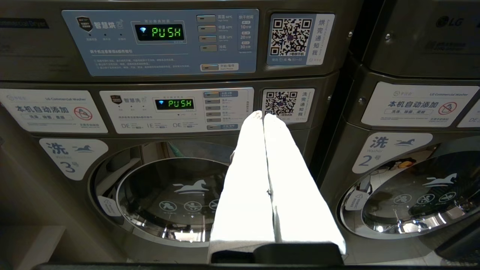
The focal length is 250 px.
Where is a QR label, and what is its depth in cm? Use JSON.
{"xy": [290, 29], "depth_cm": 39.3}
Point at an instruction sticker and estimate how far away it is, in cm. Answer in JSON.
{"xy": [47, 111], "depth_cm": 48.2}
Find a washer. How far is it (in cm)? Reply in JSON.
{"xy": [137, 85], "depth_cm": 44.0}
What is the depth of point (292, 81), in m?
0.46
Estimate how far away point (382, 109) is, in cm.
52.1
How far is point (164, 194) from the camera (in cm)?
72.1
